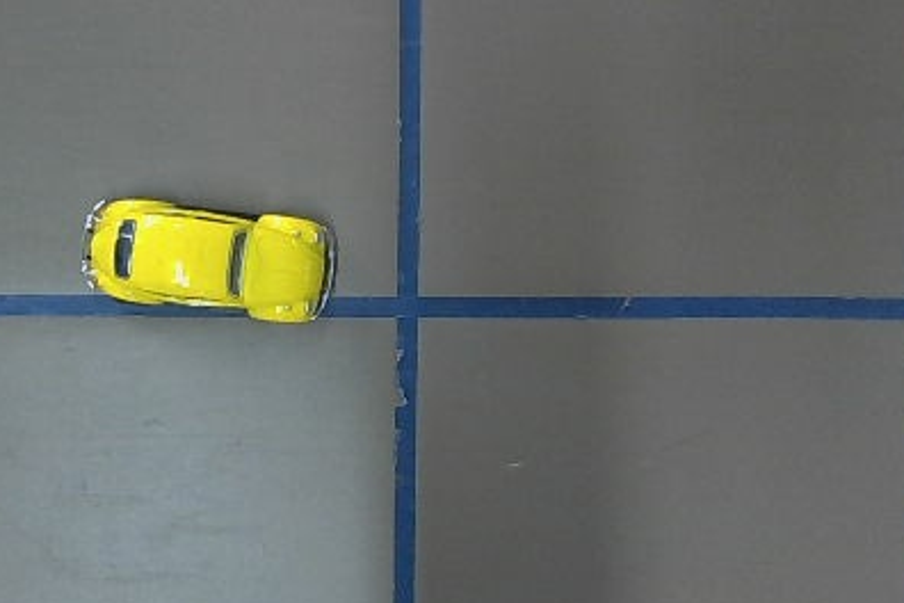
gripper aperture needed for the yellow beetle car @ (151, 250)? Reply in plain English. Somewhere near 4.3 cm.
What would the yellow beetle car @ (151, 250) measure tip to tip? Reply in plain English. I make the yellow beetle car @ (151, 250) about 11.3 cm.
